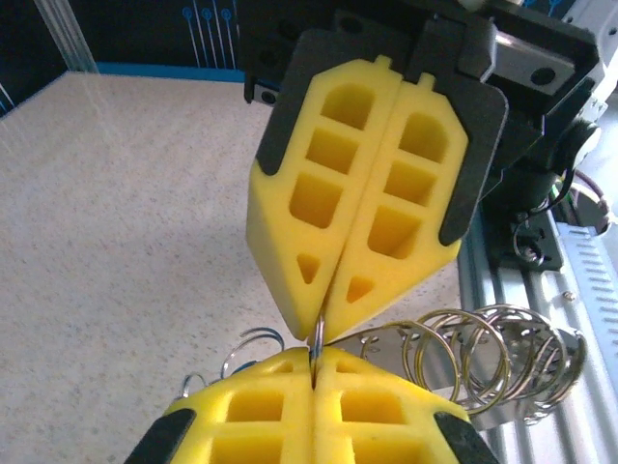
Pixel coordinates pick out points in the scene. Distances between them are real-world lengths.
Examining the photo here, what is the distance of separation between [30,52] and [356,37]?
816mm

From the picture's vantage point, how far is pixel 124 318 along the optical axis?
0.349 meters

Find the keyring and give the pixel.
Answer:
[318, 338]

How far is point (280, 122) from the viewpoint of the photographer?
0.280ft

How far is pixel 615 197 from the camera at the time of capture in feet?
1.457

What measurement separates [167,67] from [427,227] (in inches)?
31.25

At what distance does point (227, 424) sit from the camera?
0.059 meters

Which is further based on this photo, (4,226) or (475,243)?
(4,226)

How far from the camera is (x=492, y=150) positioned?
0.088 metres

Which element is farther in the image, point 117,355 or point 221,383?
point 117,355

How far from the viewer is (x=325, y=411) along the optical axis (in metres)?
0.063

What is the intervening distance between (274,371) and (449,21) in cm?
9.5

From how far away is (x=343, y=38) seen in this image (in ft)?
0.299

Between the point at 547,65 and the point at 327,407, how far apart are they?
0.111 metres

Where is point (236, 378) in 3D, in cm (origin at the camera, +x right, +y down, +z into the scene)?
(-1.4, 2.9, 7.4)

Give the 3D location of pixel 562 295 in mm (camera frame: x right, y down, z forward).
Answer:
(240, 60, 352)

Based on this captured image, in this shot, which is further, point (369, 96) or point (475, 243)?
point (475, 243)

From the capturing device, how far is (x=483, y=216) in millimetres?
417
